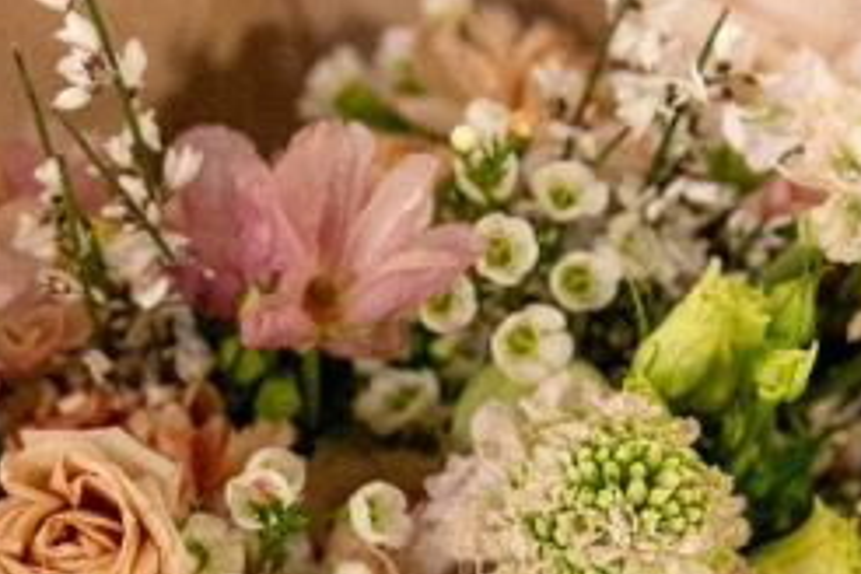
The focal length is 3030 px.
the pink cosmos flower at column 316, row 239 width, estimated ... 5.8 cm
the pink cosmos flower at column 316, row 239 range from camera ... 60.9 cm
